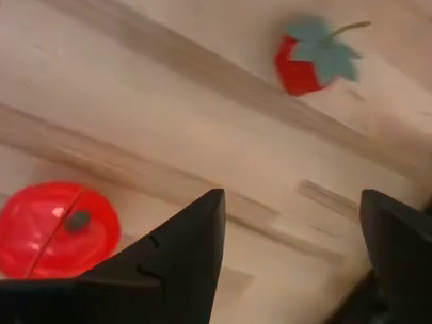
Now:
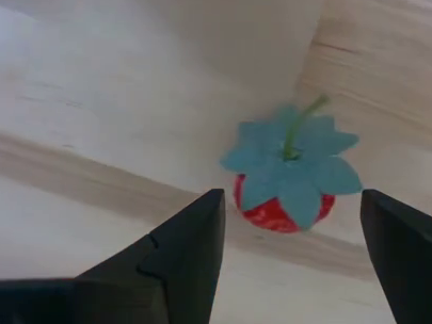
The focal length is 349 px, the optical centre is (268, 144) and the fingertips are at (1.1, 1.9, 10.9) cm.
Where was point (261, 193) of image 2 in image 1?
[304, 55]
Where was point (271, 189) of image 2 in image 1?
[310, 56]
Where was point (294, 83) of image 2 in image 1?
out of view
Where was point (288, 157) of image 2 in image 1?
[324, 46]
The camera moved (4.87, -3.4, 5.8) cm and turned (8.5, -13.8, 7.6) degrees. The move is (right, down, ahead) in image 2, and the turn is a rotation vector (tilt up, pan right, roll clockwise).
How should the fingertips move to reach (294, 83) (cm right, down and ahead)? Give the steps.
In image 1: out of view, so can't triangulate
Depth ≈ 11.8 cm
Right of the camera = (x - centre x) × depth / focal length = (294 - 268) × 11.8 / 349 = 0.9 cm
Down from the camera = (y - centre y) × depth / focal length = (83 - 144) × 11.8 / 349 = -2.1 cm
Offset = (right, down, depth) - fingertips = (0.9, -2.1, 11.8) - (1.1, 1.9, 10.9) = (-0.2, -4.0, 0.9) cm
Between the fingers? no
